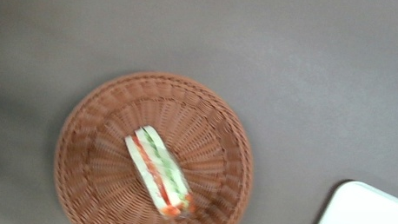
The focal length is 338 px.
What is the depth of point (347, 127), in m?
0.547
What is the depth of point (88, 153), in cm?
53.7
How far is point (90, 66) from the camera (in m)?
0.535
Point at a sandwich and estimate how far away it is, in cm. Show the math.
Location: (159, 173)
Opposite edges: (143, 181), (177, 165)
Size in the image = √((177 - 143)² + (181 - 165)²) = 38 px
Real size ≈ 5.1 cm
Depth = focal length × real size / size in the image = 338 × 5.1 / 38 = 45.4 cm
